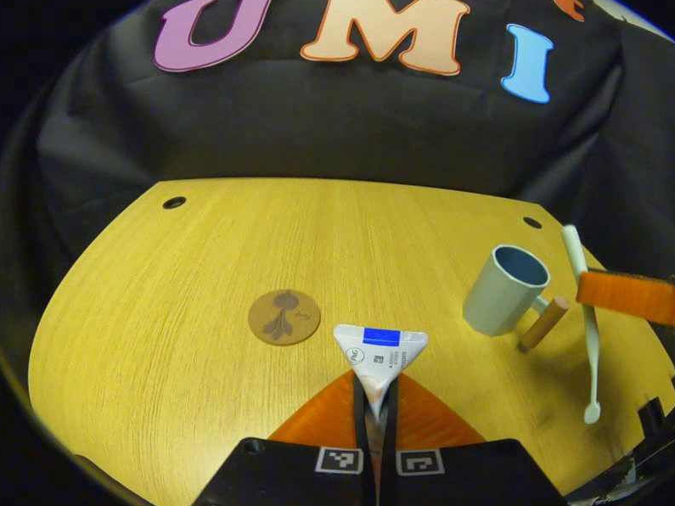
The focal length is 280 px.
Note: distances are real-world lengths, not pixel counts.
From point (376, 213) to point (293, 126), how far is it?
300mm

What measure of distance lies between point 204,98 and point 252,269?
1.494 ft

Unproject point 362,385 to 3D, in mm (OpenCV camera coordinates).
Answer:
(10, 71, 114)

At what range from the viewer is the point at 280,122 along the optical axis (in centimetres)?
52.9

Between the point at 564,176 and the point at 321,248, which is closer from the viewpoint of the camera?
the point at 321,248

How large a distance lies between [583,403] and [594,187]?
0.76 m

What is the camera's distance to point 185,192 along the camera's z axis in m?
0.55

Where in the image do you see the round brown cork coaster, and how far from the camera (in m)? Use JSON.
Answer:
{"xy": [284, 317], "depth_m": 0.281}

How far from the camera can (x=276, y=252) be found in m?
0.38

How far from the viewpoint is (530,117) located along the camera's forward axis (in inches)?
19.96

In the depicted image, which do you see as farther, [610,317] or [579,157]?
[579,157]

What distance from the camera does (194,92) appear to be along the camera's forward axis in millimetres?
428

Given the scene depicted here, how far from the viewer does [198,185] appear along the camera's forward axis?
58.1 centimetres

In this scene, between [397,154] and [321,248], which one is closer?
[321,248]

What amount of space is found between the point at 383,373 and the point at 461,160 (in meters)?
0.67

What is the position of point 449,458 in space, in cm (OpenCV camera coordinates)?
(3.1, 7.2, 5.5)

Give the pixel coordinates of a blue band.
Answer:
(381,337)

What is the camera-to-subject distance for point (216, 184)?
1.911ft

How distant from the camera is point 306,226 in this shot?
0.44m
